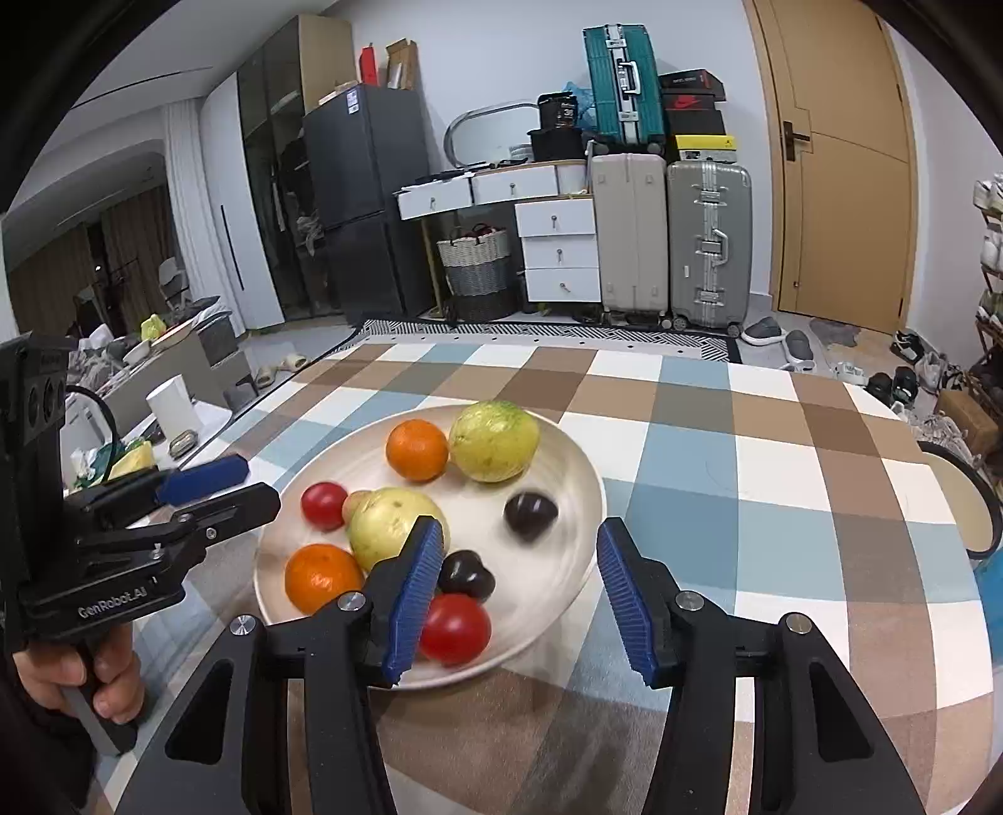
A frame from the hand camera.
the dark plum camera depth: 0.197 meters
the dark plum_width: 0.028 meters
